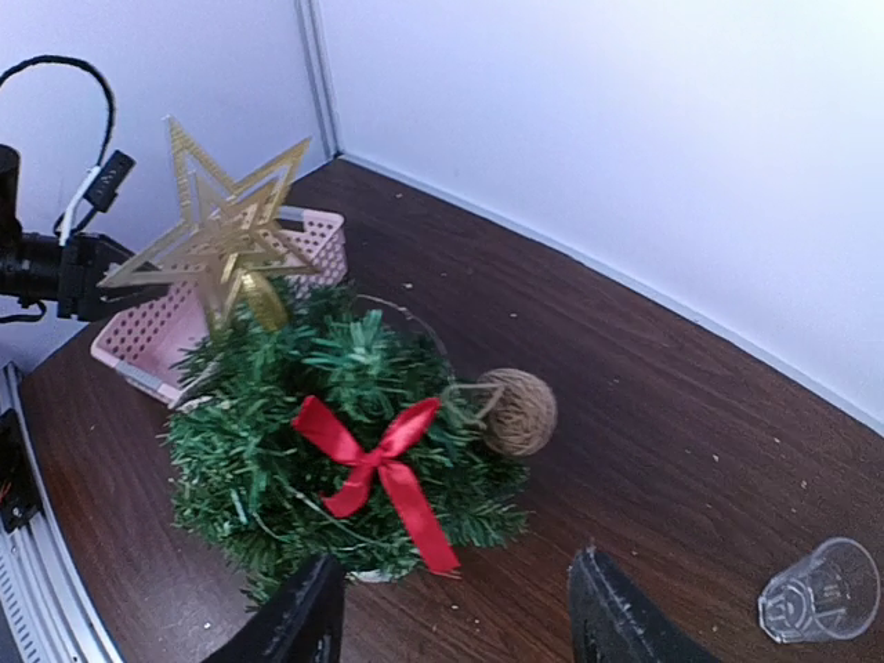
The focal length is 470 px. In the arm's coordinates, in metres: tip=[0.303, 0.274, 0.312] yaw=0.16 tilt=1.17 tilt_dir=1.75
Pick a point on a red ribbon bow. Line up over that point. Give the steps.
Red ribbon bow: at (318, 421)
Spot straight below the gripper: (471, 655)
Error right in the picture ≈ -0.053 m
Error up in the picture ≈ 0.068 m
Picture right, in the arm's axes = (cos(yaw), sin(yaw)) = (cos(0.16), sin(0.16)) = (0.987, 0.159)
Picture up, in the arm's axes = (-sin(yaw), cos(yaw)) = (-0.159, 0.987)
Move = error right × picture right + error up × picture up = -0.053 × (0.987, 0.159) + 0.068 × (-0.159, 0.987) = (-0.063, 0.059) m
Goal = tip + move = (0.303, 0.274) + (-0.063, 0.059) = (0.240, 0.333) m
Distance to move = √((-0.063)² + 0.059²) = 0.086 m
Lined up before moving (within 0.02 m)? 0.086 ≥ 0.02, so no
